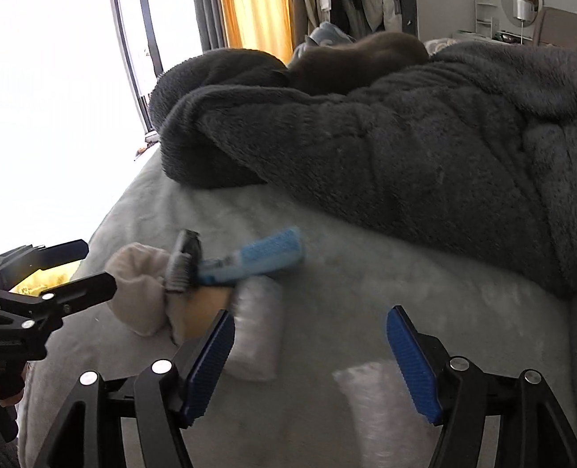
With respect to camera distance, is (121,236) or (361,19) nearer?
(121,236)

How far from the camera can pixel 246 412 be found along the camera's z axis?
130mm

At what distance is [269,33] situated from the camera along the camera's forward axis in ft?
4.849

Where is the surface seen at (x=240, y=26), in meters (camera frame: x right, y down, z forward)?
(-0.352, -1.373, 1.408)

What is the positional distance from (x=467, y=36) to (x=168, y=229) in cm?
242.0

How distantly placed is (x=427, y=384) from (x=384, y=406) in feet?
0.164

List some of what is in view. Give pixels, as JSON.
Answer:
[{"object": "clear plastic wrapper", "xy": [258, 331]}]

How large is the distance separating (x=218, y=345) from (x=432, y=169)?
19.5cm

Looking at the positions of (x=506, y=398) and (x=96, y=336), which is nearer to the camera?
(x=506, y=398)

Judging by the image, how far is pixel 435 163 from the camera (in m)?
0.191

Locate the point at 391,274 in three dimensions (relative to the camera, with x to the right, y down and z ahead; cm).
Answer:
(8.1, 3.2, 20.1)

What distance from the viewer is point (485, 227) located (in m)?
0.172

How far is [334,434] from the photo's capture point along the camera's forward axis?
115 mm

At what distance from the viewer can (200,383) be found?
0.073 meters

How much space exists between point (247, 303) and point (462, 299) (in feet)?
0.502

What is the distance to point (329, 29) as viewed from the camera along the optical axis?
1.597ft

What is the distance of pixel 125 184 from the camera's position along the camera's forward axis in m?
1.517

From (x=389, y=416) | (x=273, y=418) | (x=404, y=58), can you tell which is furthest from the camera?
(x=404, y=58)
